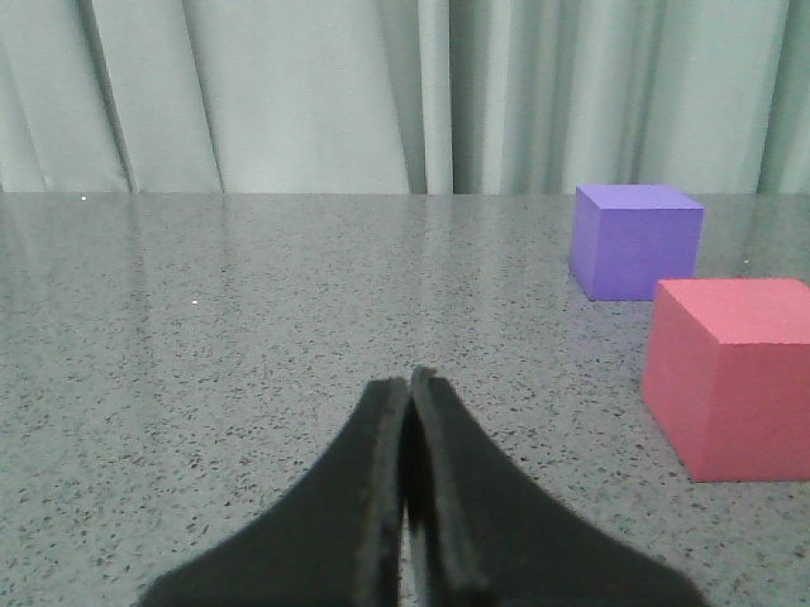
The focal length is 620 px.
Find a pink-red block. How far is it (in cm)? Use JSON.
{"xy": [727, 373], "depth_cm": 22.1}
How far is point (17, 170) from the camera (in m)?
0.64
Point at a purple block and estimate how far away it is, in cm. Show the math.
Pixel: (637, 233)
Edge pixels: (572, 242), (697, 242)
Size in the image = 697 - 572 = 125 px
True size ~ 7.9 cm
Distance from the camera = focal length * true size / size in the image = 620 * 7.9 / 125 = 39.2 cm
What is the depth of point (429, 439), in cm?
8.9
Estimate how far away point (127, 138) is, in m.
0.63
